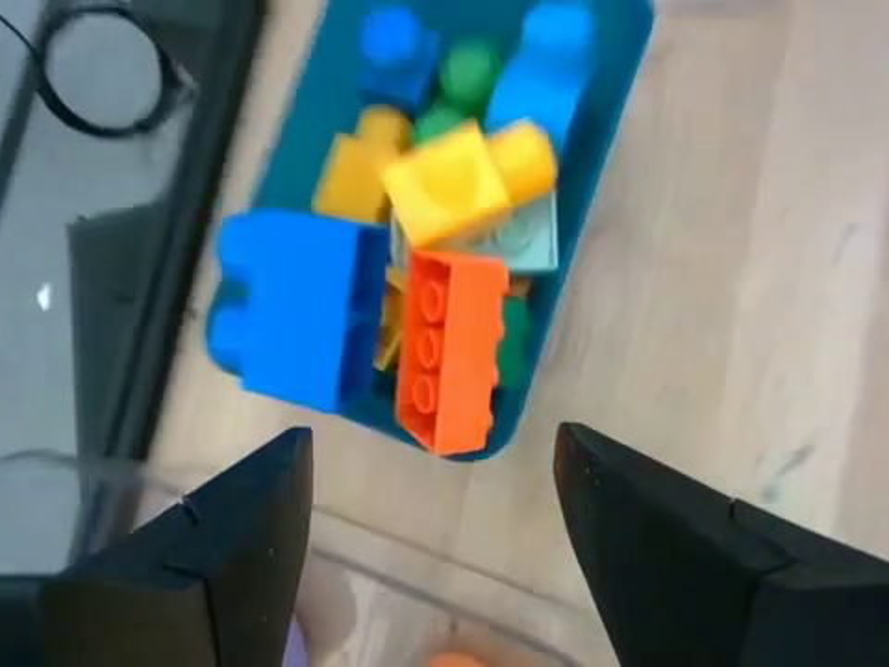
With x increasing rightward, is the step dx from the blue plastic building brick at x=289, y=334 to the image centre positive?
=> yes
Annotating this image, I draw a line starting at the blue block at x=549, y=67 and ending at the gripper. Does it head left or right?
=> left
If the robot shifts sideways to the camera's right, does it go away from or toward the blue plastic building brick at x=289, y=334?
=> away from
